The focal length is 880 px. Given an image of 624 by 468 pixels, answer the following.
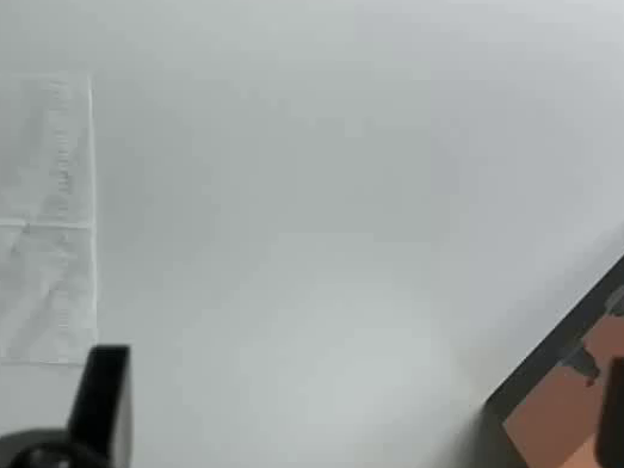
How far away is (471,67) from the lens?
59.9 cm

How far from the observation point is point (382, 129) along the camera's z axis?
0.60m

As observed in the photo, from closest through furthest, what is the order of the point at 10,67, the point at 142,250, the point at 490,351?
the point at 10,67 < the point at 142,250 < the point at 490,351

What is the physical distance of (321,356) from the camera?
63.9 centimetres

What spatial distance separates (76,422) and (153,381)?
52.1cm

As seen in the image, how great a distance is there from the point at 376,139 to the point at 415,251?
84 millimetres

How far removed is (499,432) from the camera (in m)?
0.66

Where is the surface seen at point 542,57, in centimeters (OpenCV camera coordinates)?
(14.8, -11.4, 60.2)

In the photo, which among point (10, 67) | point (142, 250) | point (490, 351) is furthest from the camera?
point (490, 351)

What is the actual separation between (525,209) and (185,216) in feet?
0.77

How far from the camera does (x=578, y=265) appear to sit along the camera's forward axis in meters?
0.64

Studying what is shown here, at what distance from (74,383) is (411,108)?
31.0 cm

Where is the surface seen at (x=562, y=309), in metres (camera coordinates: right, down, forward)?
(0.175, 0.055, 0.645)

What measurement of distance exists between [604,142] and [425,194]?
122mm

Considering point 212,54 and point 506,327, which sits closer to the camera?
point 212,54

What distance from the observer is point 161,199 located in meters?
0.60

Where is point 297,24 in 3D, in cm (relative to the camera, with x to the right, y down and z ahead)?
(-1.1, -13.6, 58.2)

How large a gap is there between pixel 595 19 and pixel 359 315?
9.73 inches

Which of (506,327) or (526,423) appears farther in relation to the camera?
(506,327)

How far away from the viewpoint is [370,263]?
625 mm

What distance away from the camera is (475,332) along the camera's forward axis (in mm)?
644

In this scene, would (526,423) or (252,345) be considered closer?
(526,423)

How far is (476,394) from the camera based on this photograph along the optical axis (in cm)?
65.6
